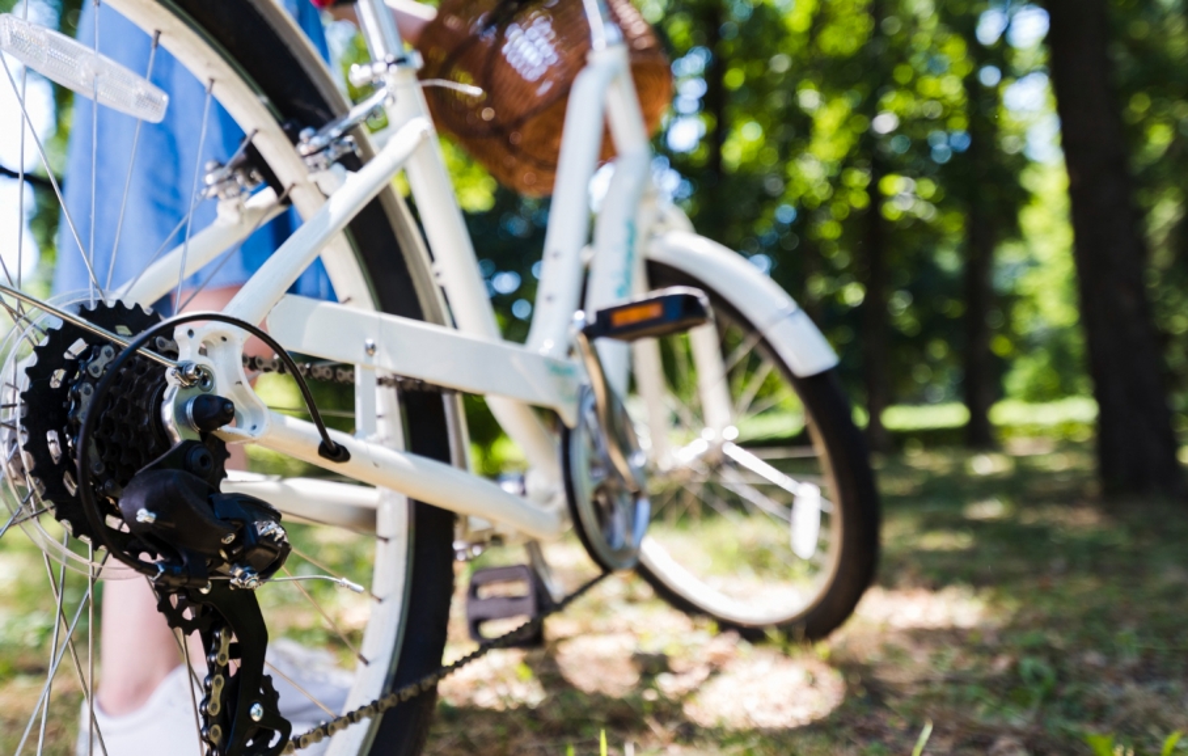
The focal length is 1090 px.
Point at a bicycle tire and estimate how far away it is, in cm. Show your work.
Location: (848, 495)
Edges: (709, 283), (821, 637)
Size in the image = √((821 - 709)² + (637 - 283)²) = 371 px
Actual size ≈ 53.1 cm
Distance from the camera = focal length × actual size / size in the image = 1090 × 53.1 / 371 = 156.0 cm
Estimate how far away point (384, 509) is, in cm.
112.7
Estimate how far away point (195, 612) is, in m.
0.84
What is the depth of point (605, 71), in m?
1.53
